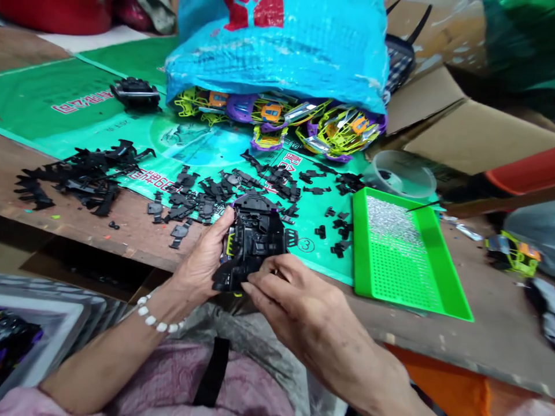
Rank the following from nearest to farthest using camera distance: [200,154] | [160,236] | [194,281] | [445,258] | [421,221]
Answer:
1. [194,281]
2. [160,236]
3. [200,154]
4. [445,258]
5. [421,221]

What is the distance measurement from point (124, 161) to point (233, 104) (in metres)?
0.24

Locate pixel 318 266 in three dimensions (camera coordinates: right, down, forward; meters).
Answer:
(0.059, 0.117, 0.294)

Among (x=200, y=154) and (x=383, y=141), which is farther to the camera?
(x=383, y=141)

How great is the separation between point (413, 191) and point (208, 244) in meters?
0.50

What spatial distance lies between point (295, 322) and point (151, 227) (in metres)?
0.22

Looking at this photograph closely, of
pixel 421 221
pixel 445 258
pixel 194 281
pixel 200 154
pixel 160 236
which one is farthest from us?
pixel 421 221

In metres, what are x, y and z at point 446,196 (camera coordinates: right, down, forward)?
(0.211, -0.020, 0.286)

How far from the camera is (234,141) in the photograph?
375 mm

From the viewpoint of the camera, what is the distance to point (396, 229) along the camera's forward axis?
15.40 inches

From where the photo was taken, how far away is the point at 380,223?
1.250 feet

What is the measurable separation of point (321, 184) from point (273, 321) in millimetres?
322

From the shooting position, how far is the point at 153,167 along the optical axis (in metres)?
0.27

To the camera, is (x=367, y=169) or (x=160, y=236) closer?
(x=160, y=236)

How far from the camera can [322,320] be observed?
12.7cm

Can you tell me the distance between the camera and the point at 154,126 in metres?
0.32

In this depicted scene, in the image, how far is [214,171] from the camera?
1.019 feet

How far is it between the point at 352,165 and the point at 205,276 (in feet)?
1.39

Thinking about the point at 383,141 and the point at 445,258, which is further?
the point at 383,141

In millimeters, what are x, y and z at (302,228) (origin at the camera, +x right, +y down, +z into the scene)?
(38, 45, 320)

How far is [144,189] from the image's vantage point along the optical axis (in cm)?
23.7

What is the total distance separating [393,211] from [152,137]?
1.669ft

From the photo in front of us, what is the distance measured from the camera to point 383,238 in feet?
1.20
